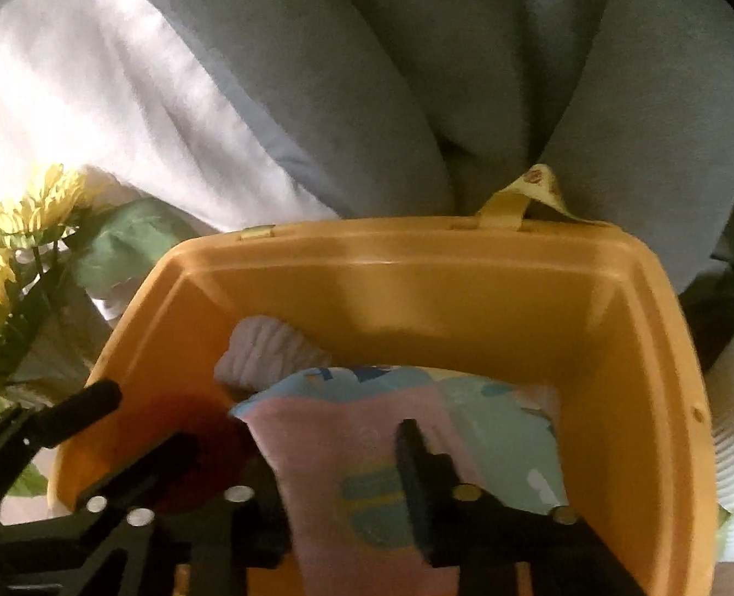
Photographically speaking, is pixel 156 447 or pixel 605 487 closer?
pixel 156 447

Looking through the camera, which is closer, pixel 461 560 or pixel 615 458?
pixel 461 560

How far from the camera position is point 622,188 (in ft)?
0.38

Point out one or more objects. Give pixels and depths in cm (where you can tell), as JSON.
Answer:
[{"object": "orange plastic bin", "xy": [401, 282], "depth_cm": 17.8}, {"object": "fluffy red ball", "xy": [193, 430]}]

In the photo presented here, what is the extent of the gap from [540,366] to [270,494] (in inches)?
7.63

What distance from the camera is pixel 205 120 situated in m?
0.21

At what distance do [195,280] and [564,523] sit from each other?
0.23m

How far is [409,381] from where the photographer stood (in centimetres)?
14.4

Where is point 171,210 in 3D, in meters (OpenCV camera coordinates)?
(-0.147, -0.071, 0.222)

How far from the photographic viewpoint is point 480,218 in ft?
0.50

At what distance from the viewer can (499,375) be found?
0.722ft

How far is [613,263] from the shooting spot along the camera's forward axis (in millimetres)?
133

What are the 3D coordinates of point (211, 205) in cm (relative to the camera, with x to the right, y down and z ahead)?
(-11.4, -7.2, 22.8)

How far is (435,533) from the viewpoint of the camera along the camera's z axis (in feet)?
0.21

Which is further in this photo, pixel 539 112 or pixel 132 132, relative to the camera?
pixel 132 132

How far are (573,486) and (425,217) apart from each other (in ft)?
0.56

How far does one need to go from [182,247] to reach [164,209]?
1.88 inches

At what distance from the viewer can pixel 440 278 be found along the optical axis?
6.70 inches
